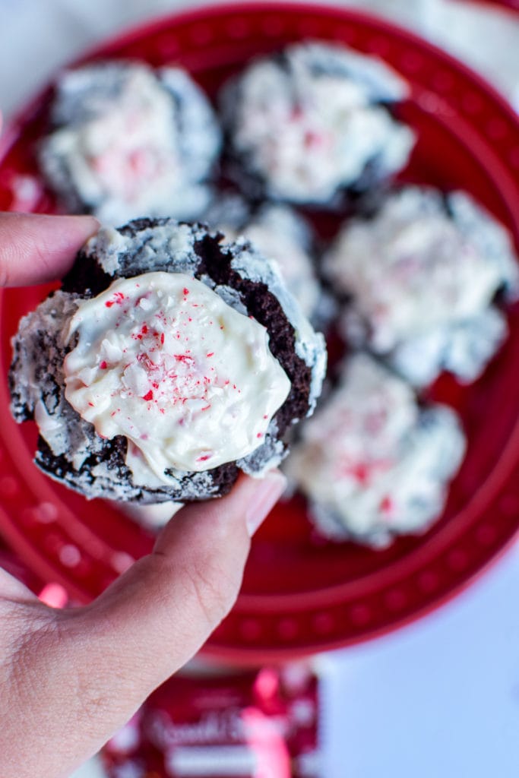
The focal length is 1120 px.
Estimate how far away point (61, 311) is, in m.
0.243
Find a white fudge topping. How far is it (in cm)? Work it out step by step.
Pixel: (172, 374)
Opposite edges: (74, 314), (264, 433)
Span in pixels = sqrt((264 - 74)**2 + (433 - 314)**2) = 224 px
Physical span ~ 4.6 cm
Distance = focal length * physical span / span in pixels = 1120 * 4.6 / 224 = 23.0 cm
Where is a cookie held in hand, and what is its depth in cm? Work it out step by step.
Pixel: (164, 365)
Opposite edges: (14, 412), (306, 321)
Span in pixels = sqrt((306 - 14)**2 + (412 - 321)**2) = 306 px
Physical span ~ 6.4 cm
Distance = focal length * physical span / span in pixels = 1120 * 6.4 / 306 = 23.4 cm
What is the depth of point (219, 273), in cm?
24.3
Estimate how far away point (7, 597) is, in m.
0.245
